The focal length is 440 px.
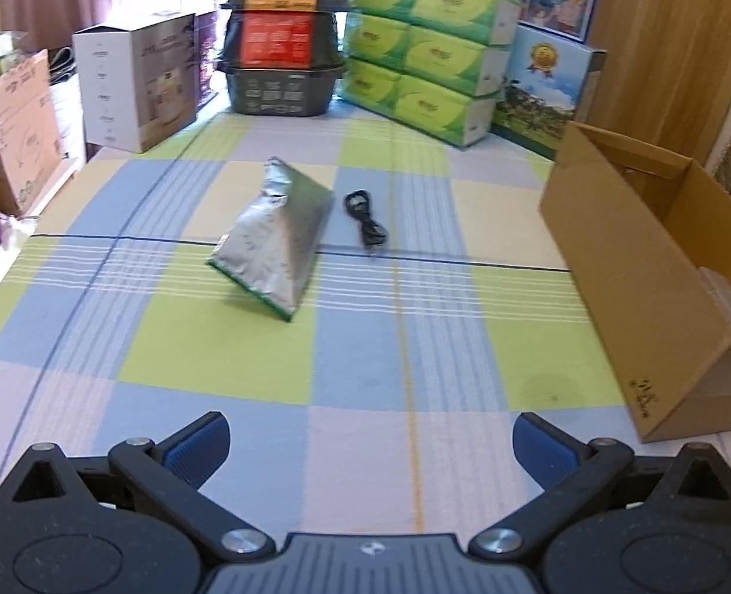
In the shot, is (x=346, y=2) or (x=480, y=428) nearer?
(x=480, y=428)

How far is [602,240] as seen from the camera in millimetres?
373

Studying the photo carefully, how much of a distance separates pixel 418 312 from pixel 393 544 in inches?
12.54

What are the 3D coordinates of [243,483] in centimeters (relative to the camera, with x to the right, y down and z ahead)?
(-7.6, 11.5, 24.4)

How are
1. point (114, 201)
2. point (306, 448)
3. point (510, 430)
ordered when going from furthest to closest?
point (114, 201)
point (510, 430)
point (306, 448)

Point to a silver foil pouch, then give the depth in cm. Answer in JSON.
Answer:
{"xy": [276, 243], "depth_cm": 35.9}

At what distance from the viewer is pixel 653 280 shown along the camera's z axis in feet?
0.955

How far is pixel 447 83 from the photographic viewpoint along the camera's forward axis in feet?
1.898

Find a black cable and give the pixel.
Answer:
(364,222)

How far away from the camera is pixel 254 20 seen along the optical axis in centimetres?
53.4

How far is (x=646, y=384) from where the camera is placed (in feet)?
0.961

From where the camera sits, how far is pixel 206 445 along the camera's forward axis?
0.377ft

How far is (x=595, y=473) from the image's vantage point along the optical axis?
75 mm

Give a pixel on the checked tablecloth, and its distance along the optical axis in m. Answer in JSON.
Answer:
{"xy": [241, 360], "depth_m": 0.316}

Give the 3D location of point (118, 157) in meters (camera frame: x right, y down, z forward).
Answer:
(-0.347, -0.198, 0.521)

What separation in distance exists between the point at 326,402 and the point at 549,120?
1.907ft

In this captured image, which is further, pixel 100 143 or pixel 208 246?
pixel 100 143

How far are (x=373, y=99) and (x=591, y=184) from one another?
42.1 cm

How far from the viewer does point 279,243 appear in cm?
36.0

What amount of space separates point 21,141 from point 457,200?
1.192m
